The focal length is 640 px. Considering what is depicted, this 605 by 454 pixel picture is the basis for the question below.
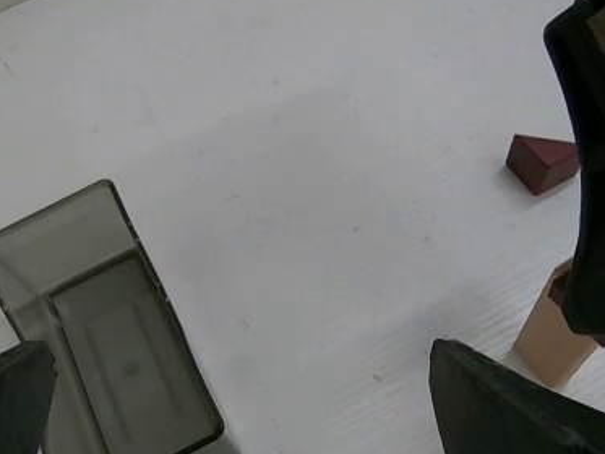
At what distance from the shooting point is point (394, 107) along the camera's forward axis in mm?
431

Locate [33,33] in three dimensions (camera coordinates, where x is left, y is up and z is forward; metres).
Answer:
(0.215, 0.154, 0.507)

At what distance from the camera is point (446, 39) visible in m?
0.458

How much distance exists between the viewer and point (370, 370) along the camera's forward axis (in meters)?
0.340

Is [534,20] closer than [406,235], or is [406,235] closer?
[406,235]

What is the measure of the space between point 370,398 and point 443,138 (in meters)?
0.176

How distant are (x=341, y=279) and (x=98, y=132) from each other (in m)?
0.208

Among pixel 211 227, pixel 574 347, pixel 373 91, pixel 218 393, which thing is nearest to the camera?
pixel 574 347

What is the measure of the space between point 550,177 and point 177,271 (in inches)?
8.81

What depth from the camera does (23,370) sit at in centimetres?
12.9

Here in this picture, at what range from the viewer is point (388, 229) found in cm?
38.5

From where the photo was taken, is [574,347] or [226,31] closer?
[574,347]

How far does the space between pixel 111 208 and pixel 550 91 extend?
0.938 feet

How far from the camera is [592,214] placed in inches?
8.00

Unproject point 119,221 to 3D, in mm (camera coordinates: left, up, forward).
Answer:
(106, 3, 364)

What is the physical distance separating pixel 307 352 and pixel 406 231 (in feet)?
0.312

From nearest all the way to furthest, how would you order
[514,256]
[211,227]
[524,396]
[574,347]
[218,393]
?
[524,396], [574,347], [218,393], [514,256], [211,227]

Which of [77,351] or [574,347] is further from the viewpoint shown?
[77,351]

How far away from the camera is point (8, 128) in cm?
45.8

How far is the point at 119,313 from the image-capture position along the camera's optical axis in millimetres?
370

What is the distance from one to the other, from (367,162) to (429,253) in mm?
75

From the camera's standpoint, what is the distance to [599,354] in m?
0.333

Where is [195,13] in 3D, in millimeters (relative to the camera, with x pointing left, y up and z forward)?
(83, 163, 498)
